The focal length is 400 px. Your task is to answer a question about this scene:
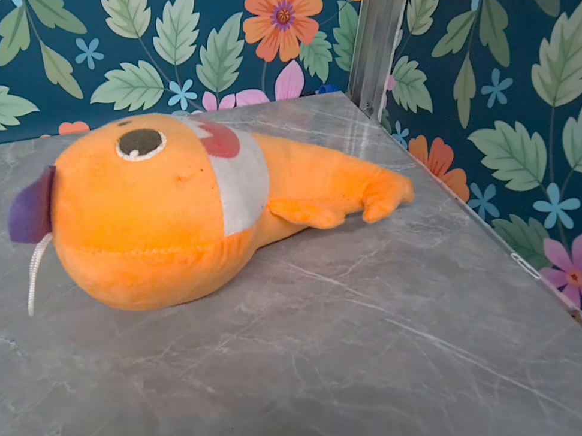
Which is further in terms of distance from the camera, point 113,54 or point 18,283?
point 113,54

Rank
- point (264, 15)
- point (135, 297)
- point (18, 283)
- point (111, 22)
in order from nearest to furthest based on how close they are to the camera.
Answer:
1. point (135, 297)
2. point (18, 283)
3. point (111, 22)
4. point (264, 15)

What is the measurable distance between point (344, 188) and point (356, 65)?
28.5cm

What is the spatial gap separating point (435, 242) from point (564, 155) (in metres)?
0.12

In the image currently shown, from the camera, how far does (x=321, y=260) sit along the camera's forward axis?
0.28 m

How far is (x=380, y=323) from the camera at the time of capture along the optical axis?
9.54 inches

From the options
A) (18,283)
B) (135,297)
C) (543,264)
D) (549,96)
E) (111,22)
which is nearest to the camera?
(135,297)

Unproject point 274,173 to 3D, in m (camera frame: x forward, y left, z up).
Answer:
(0.243, 0.011, 0.024)

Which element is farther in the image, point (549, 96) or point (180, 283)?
point (549, 96)

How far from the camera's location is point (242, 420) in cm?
19.0

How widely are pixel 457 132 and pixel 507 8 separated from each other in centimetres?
10.2

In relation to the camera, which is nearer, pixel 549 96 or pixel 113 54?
pixel 549 96

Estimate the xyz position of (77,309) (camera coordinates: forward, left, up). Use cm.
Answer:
(22.9, 13.3, -5.4)

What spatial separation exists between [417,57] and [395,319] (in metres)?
0.31

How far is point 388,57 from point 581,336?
33.8cm

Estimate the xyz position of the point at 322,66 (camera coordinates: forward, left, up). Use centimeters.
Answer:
(49.8, -3.2, 16.5)

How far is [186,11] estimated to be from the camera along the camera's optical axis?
0.41 metres

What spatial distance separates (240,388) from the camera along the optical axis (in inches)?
7.95

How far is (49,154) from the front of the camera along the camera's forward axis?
0.36 metres

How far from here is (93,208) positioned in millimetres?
167

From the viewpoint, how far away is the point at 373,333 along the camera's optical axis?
0.778 feet

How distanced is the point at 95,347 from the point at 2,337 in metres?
0.06

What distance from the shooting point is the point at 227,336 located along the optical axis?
0.738ft
